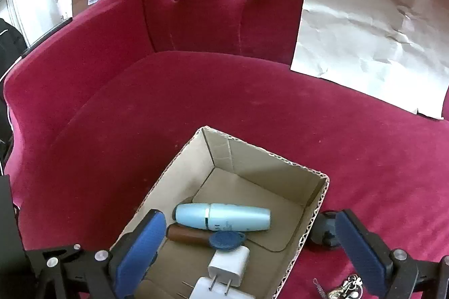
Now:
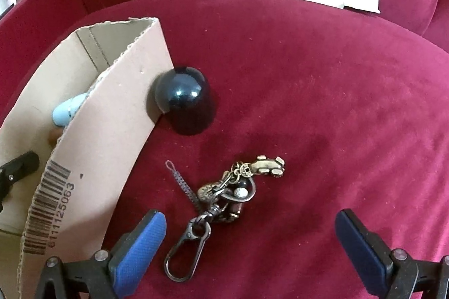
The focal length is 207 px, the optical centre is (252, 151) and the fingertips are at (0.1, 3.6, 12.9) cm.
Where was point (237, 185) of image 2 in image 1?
[353, 290]
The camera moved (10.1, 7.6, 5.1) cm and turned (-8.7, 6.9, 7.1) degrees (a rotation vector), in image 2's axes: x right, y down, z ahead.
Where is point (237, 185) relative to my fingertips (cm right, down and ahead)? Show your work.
Same point in image 1: (353, 290)
Lens distortion: too large to triangulate
Depth ≈ 12.6 cm
Right of the camera = (x - centre x) × depth / focal length = (237 - 252) × 12.6 / 207 = -0.9 cm
Down from the camera = (y - centre y) × depth / focal length = (185 - 151) × 12.6 / 207 = 2.1 cm
Offset = (right, down, depth) - fingertips = (-0.9, 2.1, 12.6) - (0.1, 3.6, 12.9) = (-1.0, -1.5, -0.3) cm
Between the fingers? maybe
